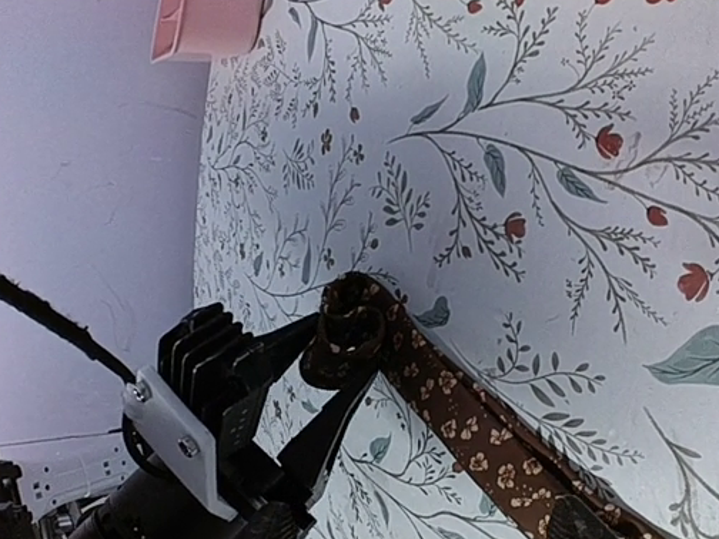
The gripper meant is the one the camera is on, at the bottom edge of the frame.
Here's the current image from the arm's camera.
Query: How far does the hand have to reach forward to get level with the fabric at (598, 167) in millimetres?
Result: Close to 98 millimeters.
Query: In the end effector frame, what up/down move lines me up with the fabric at (598, 167) in millimetres?
Result: 52 millimeters up in the tool frame.
Query: How far do I need to slide sideways to line up with the fabric at (598, 167) in millimetres?
Result: Something like 64 millimeters to the right.
